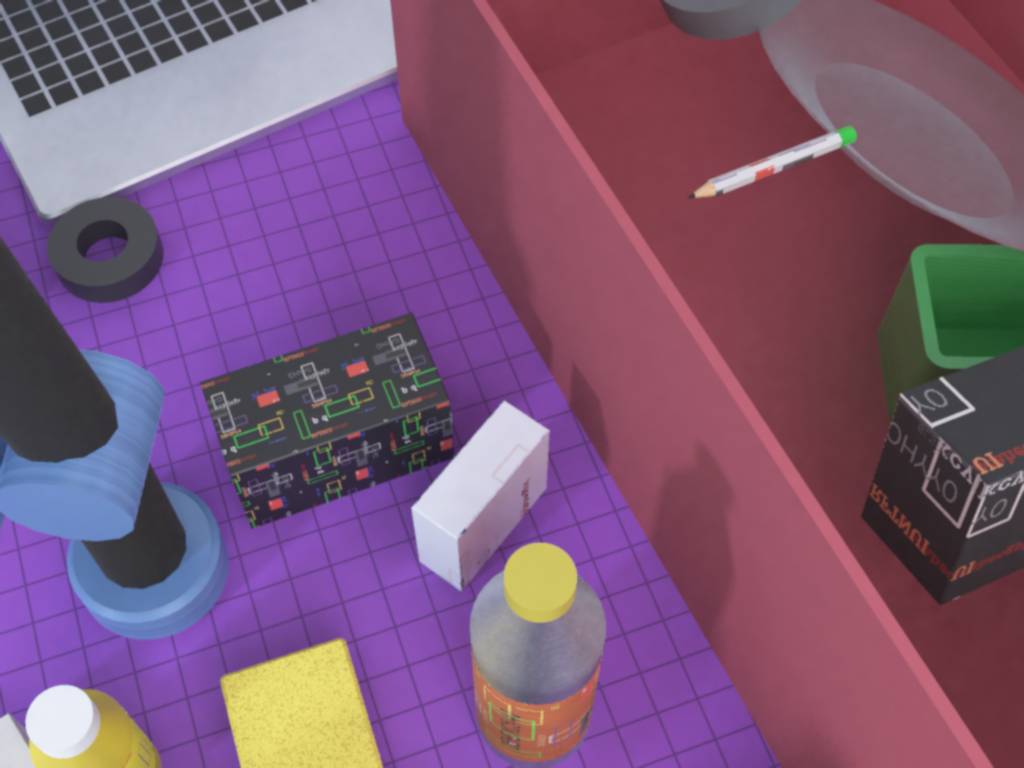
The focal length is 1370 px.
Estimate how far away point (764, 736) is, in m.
0.721
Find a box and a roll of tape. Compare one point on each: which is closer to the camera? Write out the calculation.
Box: at (331, 419), depth: about 73.6 cm
Roll of tape: at (114, 271), depth: about 84.5 cm
Comparison: 73.6 < 84.5
Answer: box
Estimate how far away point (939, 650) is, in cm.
74.3
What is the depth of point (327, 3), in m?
0.966
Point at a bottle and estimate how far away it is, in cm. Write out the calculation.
Location: (536, 657)
Edges: (472, 655), (601, 655)
Size in pixels = 601 - 472 = 129 px
True size: about 5.7 cm
Depth = focal length * true size / size in pixels = 1370 * 5.7 / 129 = 60.5 cm
